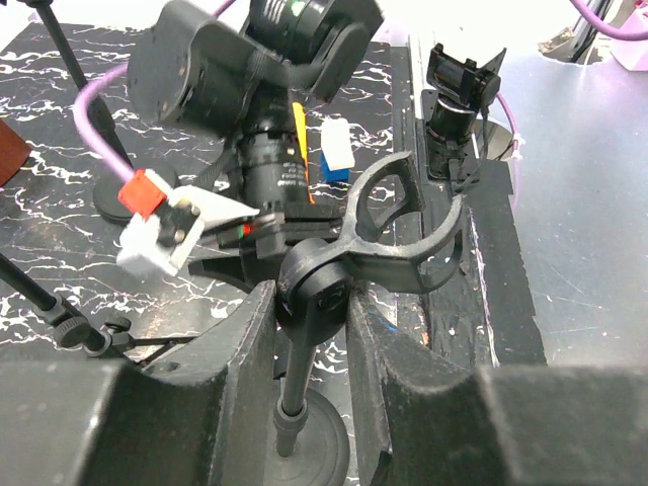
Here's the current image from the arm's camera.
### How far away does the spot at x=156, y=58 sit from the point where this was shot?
0.224m

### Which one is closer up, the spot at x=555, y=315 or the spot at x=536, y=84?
the spot at x=555, y=315

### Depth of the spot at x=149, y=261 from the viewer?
0.213m

